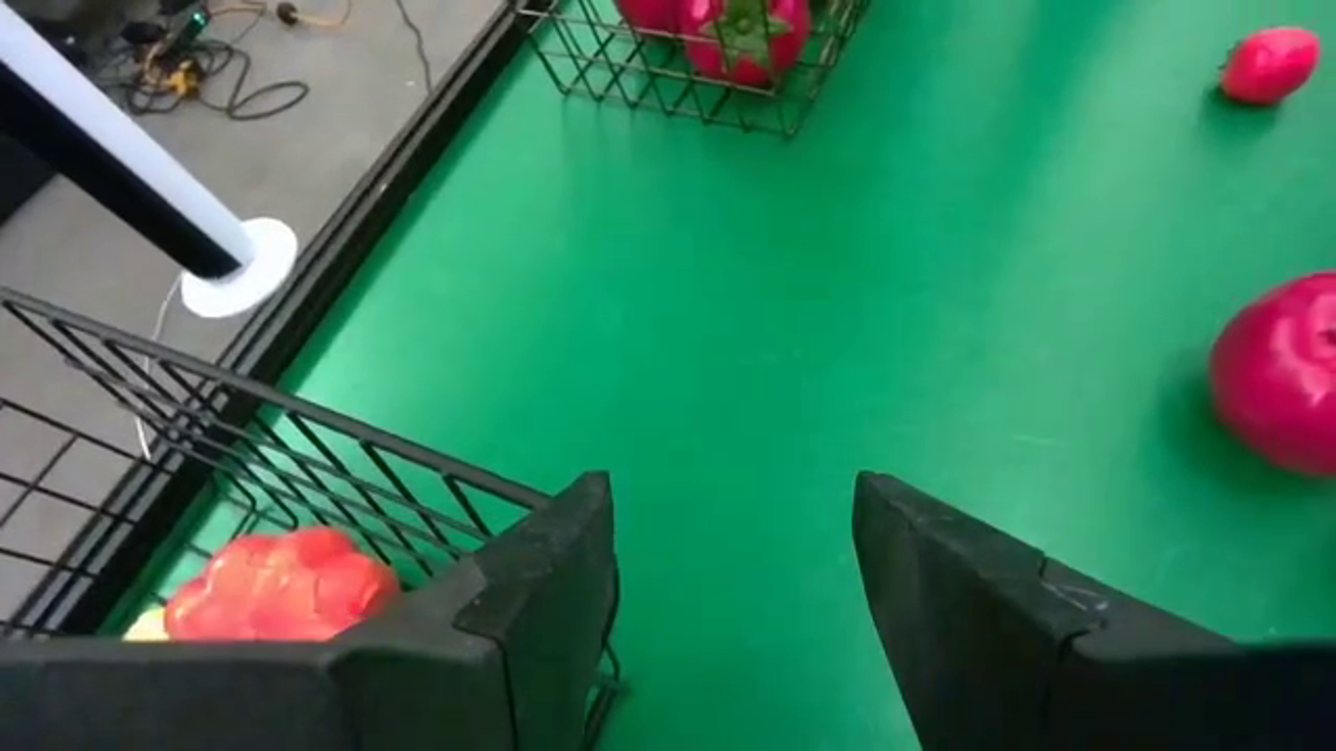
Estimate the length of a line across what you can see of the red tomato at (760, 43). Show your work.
Actual size ≈ 6.7 cm
Endpoints: (685, 43), (804, 43)
Size in pixels = 804 − 685 = 119 px
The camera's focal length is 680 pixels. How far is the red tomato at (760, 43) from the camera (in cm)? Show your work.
Distance from the camera = focal length × actual size / size in pixels = 680 × 6.7 / 119 = 38.3 cm
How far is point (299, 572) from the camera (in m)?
0.243
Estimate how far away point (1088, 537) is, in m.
0.252
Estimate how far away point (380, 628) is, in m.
0.059
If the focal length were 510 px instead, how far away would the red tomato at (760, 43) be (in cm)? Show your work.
Distance from the camera = focal length × actual size / size in pixels = 510 × 6.7 / 119 = 28.7 cm
